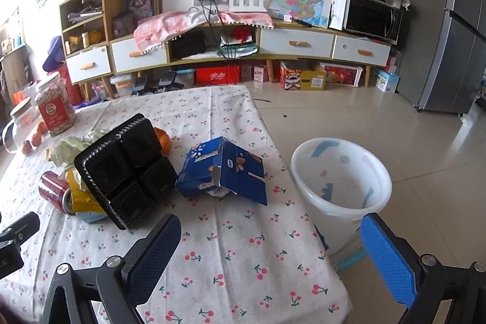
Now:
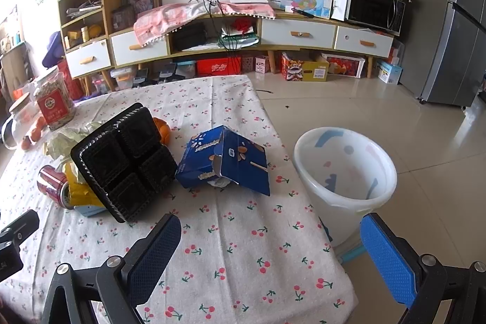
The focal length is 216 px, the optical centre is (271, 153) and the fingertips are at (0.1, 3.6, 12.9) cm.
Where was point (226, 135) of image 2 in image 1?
[225, 146]
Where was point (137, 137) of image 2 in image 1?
[139, 147]
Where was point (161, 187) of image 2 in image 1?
[162, 195]
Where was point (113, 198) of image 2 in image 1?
[115, 205]
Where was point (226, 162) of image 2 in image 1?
[224, 173]
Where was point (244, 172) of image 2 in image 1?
[242, 183]
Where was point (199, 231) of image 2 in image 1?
[198, 239]
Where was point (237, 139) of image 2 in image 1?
[236, 150]
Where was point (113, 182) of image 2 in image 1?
[115, 190]
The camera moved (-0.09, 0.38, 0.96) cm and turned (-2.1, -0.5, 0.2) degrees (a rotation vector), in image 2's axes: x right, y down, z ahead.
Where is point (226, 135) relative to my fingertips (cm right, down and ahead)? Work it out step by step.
In image 1: (225, 146)
Lens distortion: small
Corrected for the turn = (225, 146) rotated by (2.1, 0.5, -0.2) degrees = (227, 138)
Disparity in y = 138 − 135 = 3 px, too small to triangulate
Depth by eye ≈ 28.4 cm
Right of the camera ≈ -6.0 cm
Down from the camera ≈ -2.5 cm
From the fingertips = (right, down, depth) − fingertips = (-6.0, -2.5, 28.4) − (0.1, 3.6, 12.9) = (-6.1, -6.1, 15.5) cm
Would closing now pinch that exact spot? no
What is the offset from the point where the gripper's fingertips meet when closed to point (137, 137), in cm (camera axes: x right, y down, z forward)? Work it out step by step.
In image 1: (139, 147)
Lens distortion: too large to triangulate
Depth by eye ≈ 21.4 cm
Right of the camera ≈ -15.5 cm
Down from the camera ≈ -1.9 cm
From the fingertips = (right, down, depth) − fingertips = (-15.5, -1.9, 21.4) − (0.1, 3.6, 12.9) = (-15.6, -5.5, 8.5) cm
Would closing now pinch that exact spot? no
